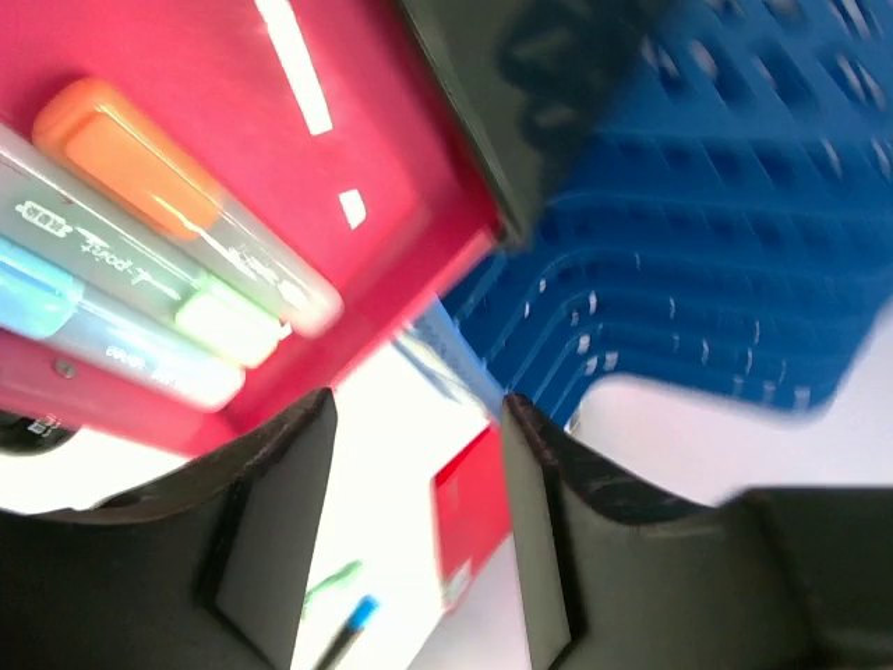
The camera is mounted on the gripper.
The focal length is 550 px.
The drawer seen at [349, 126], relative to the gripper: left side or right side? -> left
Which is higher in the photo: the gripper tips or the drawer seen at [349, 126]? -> the drawer seen at [349, 126]
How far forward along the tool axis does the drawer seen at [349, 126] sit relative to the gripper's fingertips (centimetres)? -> about 9.8 centimeters
